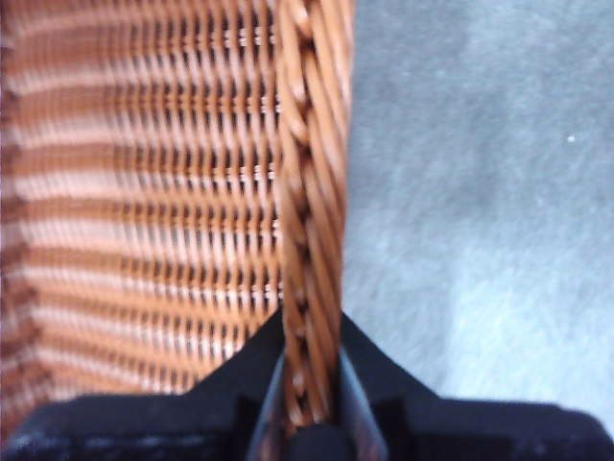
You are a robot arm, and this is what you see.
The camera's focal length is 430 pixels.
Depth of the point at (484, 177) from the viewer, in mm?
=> 145mm
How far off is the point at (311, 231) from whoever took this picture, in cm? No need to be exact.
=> 10cm
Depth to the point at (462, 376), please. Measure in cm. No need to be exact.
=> 16cm
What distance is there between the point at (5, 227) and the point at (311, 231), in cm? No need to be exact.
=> 16cm
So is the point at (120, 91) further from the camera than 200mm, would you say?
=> no
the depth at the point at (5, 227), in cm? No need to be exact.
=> 18cm
